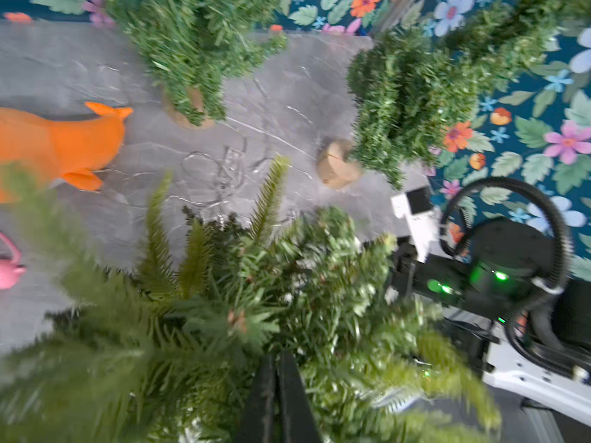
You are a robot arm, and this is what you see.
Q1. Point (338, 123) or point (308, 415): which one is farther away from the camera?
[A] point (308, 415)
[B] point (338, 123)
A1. [B] point (338, 123)

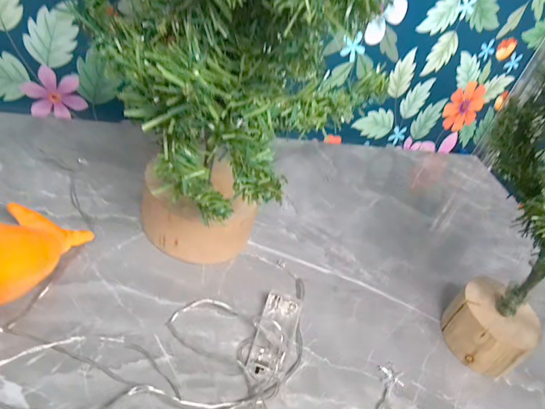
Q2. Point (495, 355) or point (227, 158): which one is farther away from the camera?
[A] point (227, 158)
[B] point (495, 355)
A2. [B] point (495, 355)

